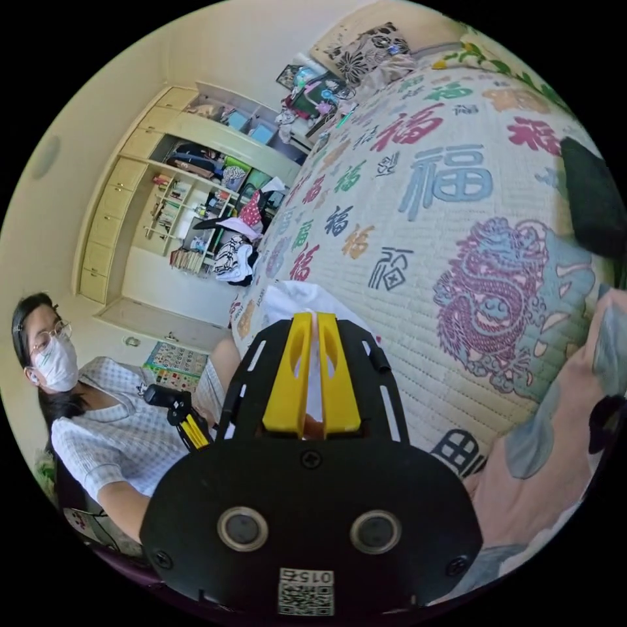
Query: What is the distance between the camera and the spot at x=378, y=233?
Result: Around 0.246 meters.
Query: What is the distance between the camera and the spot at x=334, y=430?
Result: Around 0.058 meters.
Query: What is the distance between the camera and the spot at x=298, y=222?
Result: Around 0.555 meters.
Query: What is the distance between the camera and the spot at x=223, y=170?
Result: Around 1.663 meters.
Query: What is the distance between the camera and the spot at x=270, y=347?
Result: Around 0.091 meters.
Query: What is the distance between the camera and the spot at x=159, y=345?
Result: Around 1.661 meters.
